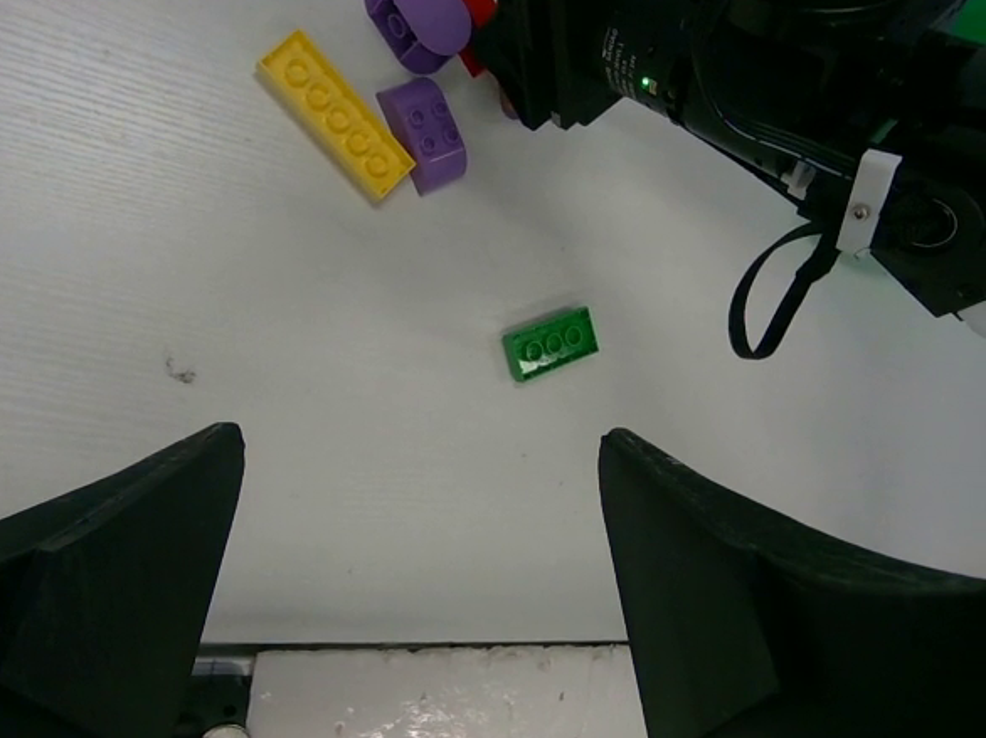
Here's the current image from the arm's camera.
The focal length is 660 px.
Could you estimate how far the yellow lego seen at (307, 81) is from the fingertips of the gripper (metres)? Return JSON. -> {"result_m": 0.272}
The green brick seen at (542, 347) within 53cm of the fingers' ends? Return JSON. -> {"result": true}
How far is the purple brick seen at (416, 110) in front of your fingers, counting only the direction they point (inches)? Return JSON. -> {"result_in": 10.2}
